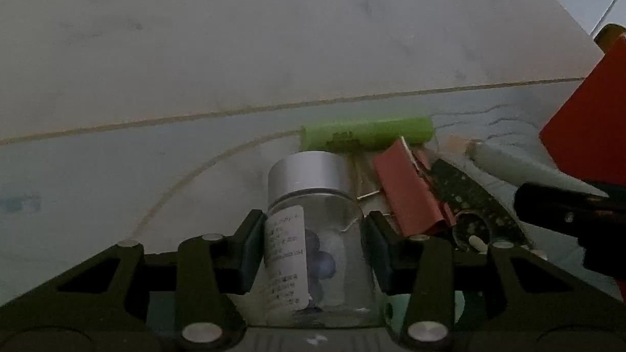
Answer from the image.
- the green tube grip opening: 1.7 cm
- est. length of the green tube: 7.7 cm
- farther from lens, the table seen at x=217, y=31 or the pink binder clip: the table
